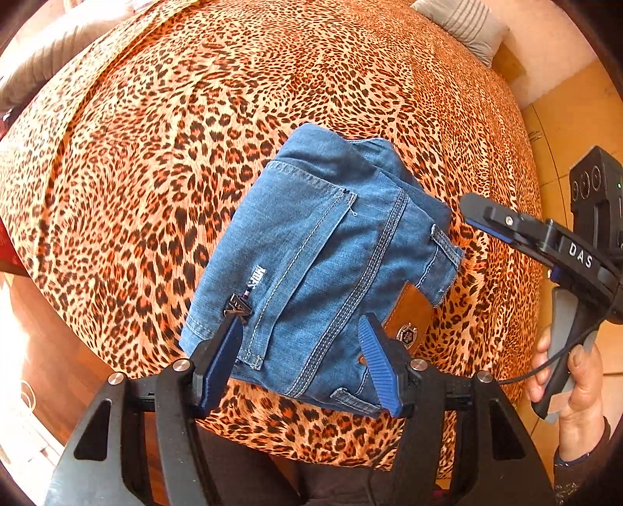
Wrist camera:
Of the point at x=250, y=151 and the point at x=480, y=233, which has the smaller depth?
=> The point at x=250, y=151 is closest.
What's the distance from my viewpoint to the point at x=223, y=338 (cm)?
=> Roughly 9.3 cm.
how far the point at x=480, y=233 from the point at x=250, y=151
(in cm)
=> Estimated: 34.0 cm.
Need depth of the point at x=123, y=354 from the camera. (in cm)
=> The depth is 18.2 cm.
From where this photo was taken, how far away is the point at x=316, y=144 (cm)?
=> Around 20.4 cm.
